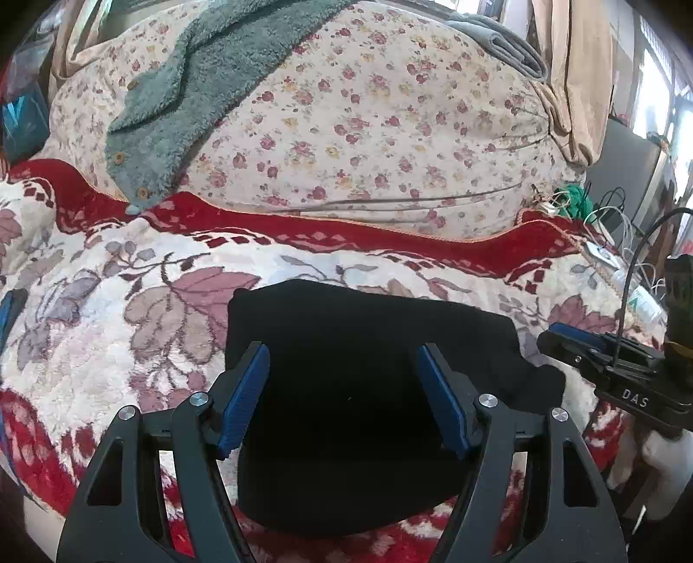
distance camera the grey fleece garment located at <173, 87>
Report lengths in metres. about 0.32 metres
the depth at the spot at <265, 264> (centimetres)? about 29 centimetres
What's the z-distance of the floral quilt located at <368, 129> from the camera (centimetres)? about 45 centimetres
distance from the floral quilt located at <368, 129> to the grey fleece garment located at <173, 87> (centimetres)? about 40 centimetres
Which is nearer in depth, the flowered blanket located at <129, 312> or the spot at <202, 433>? the spot at <202, 433>
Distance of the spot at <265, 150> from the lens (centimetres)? about 42 centimetres
